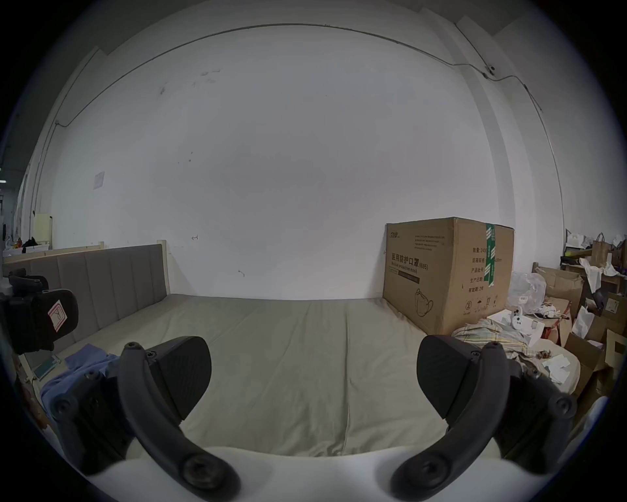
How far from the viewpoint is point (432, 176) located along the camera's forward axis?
1119 millimetres

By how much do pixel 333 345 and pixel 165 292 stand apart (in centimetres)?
115.3

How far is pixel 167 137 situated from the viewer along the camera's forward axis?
94.2 cm

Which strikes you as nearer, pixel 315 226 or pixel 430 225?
pixel 430 225

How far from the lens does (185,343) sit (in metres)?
0.064

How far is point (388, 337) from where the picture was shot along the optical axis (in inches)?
26.15

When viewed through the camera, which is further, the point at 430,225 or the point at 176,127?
the point at 176,127

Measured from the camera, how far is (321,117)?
104.2 centimetres

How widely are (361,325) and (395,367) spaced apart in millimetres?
317

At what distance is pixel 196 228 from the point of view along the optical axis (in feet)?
3.438

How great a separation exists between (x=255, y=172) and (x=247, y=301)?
79.7 cm

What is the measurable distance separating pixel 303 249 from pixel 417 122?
1.321m

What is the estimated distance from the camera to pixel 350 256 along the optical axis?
1148 millimetres

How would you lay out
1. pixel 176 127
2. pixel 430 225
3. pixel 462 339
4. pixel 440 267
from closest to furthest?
pixel 462 339
pixel 440 267
pixel 430 225
pixel 176 127

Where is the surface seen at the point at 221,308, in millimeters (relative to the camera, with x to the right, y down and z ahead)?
(-503, 312, 904)

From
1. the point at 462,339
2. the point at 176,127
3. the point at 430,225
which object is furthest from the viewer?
the point at 176,127

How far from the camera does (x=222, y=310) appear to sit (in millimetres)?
878

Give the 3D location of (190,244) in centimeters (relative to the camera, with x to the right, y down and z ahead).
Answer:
(-80.9, -4.5, 105.2)

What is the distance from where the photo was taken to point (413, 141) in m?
1.086

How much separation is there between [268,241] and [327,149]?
2.278 ft

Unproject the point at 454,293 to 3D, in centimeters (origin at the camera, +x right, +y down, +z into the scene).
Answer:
(54.6, 16.5, 57.4)

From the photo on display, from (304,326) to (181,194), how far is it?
3.718 feet

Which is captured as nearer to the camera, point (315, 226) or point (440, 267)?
point (440, 267)
